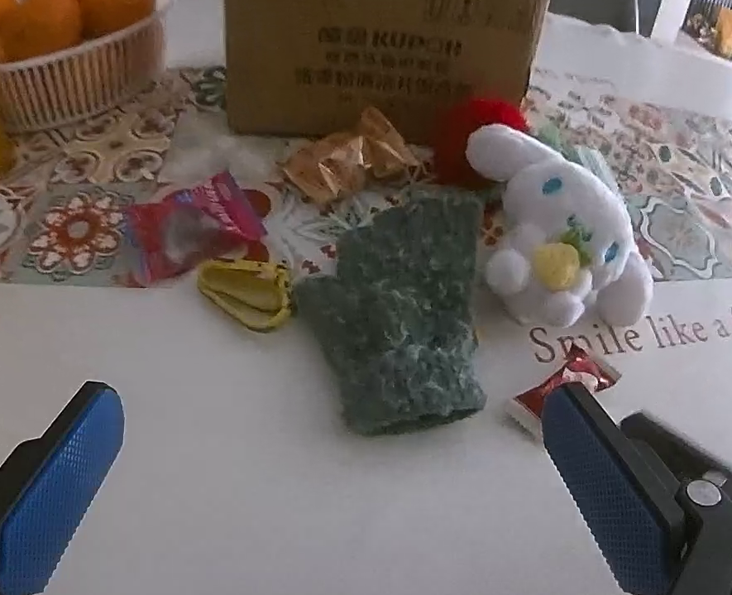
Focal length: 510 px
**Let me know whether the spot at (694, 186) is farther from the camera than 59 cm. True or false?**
false

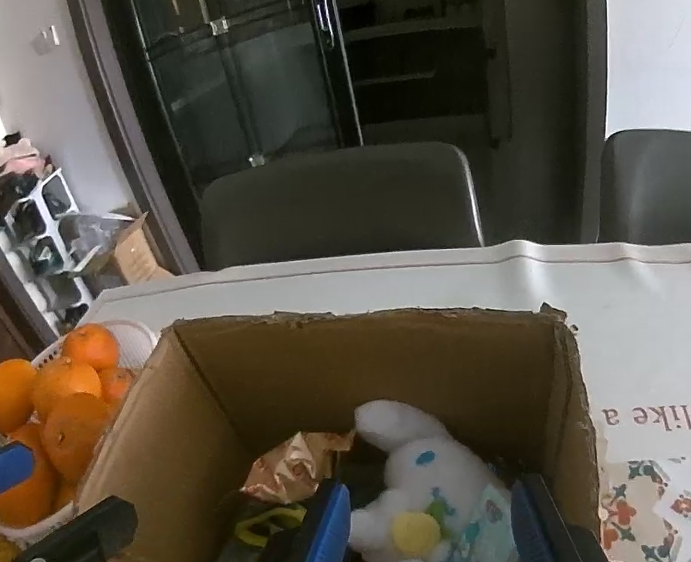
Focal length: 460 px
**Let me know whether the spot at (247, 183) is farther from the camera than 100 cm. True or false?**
false

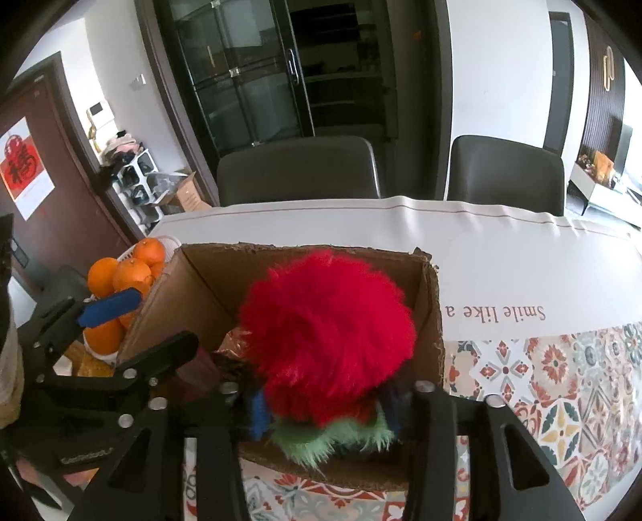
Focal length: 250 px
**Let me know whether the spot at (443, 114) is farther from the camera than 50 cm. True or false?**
true

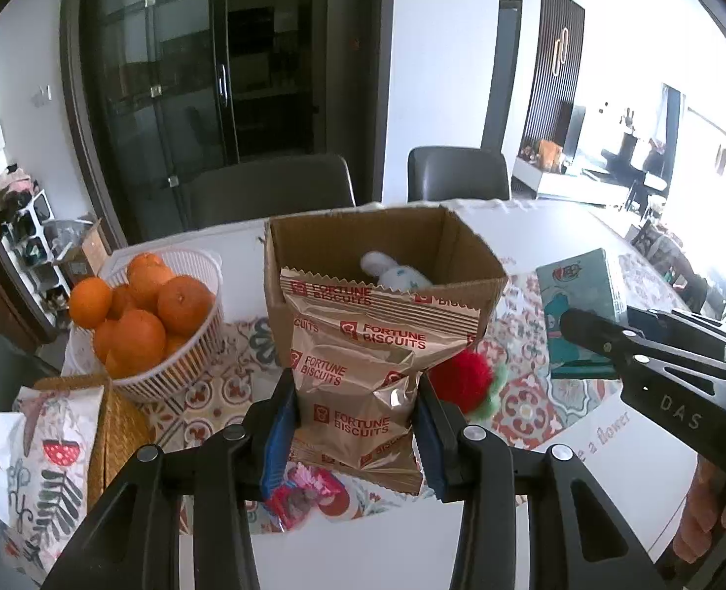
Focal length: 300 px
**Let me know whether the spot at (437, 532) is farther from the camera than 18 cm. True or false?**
true

